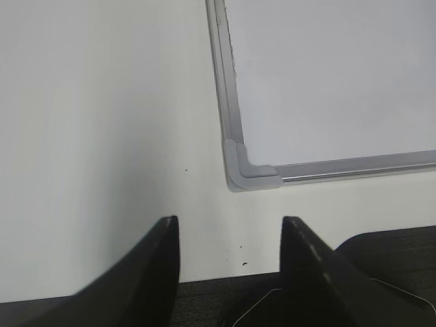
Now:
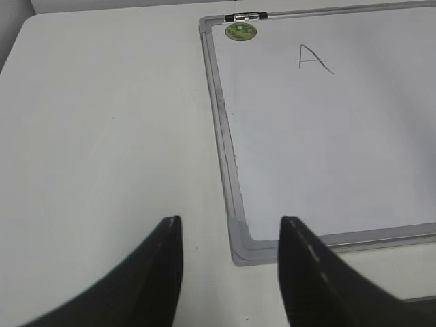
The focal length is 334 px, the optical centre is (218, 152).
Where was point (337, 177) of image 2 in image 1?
[352, 91]
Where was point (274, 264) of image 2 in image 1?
[273, 191]
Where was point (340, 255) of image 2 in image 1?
[344, 181]
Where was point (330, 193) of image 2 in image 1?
[342, 111]
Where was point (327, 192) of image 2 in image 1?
[338, 110]
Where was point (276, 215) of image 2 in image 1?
[278, 137]
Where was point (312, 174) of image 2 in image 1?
[323, 87]
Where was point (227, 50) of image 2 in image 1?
out of view
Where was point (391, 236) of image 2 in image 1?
[402, 162]
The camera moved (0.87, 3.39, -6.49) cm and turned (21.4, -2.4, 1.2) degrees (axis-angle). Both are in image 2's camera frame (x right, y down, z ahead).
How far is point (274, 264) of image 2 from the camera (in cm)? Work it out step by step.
Match in image 1: (273, 191)
Lens distortion: small
Without the rotation = (273, 191) rotated by (-21.4, 2.4, -1.2) degrees = (298, 329)
Parallax in y = 329 - 264 = 65 px
Pixels from centre = 329 - 152 = 177 px
Depth = (focal length × move down - pixels from centre × move ahead) / parallax = (334 × 3.39 - 177 × (-6.49)) / 65 = (1132.26 - (-1148.73)) / 65 = 2280.99 / 65 = 35.1 cm
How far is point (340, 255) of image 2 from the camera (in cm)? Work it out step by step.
Match in image 1: (344, 181)
Lens distortion: small
Without the rotation = (344, 181) rotated by (-21.4, 2.4, -1.2) degrees = (378, 316)
Parallax in y = 316 - 255 = 61 px
Pixels from centre = 316 - 152 = 164 px
Depth = (focal length × move down - pixels from centre × move ahead) / parallax = (334 × 3.39 - 164 × (-6.49)) / 61 = (1132.26 - (-1064.36)) / 61 = 2196.62 / 61 = 36.0 cm
